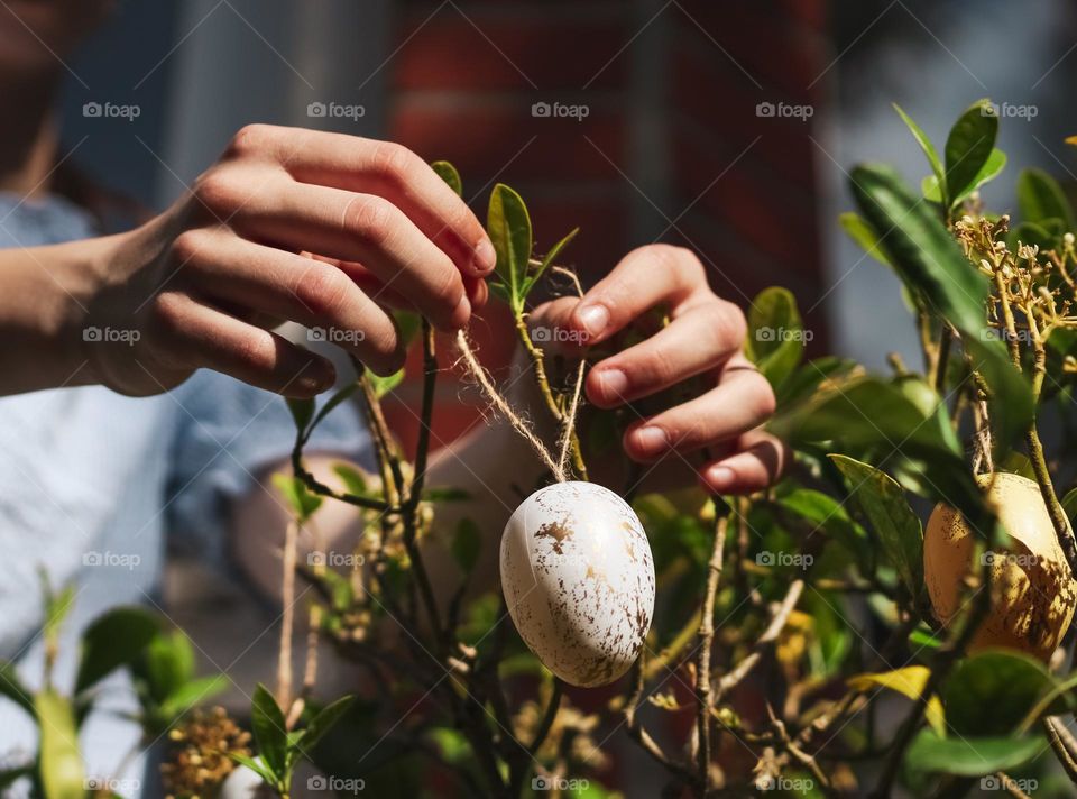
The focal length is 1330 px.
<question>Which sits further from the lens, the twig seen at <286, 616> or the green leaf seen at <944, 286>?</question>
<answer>My answer is the twig.</answer>
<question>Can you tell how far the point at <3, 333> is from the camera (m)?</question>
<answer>Somewhere near 0.545 meters.</answer>
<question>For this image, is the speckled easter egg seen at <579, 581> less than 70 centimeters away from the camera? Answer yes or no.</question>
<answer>yes</answer>
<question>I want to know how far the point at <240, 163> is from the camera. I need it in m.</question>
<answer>Approximately 0.424 meters.</answer>
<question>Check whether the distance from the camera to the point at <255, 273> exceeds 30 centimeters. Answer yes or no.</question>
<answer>yes</answer>
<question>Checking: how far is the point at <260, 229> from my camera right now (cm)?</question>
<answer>It's roughly 41.6 centimeters from the lens.</answer>
